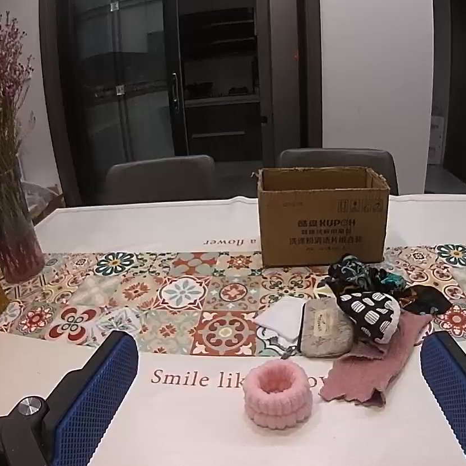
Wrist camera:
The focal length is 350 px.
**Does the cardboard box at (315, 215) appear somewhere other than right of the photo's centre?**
no

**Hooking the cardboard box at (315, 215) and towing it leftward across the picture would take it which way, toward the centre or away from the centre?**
toward the centre

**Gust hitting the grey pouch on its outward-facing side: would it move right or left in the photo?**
left

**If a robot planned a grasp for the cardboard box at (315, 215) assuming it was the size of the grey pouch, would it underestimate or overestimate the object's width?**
underestimate

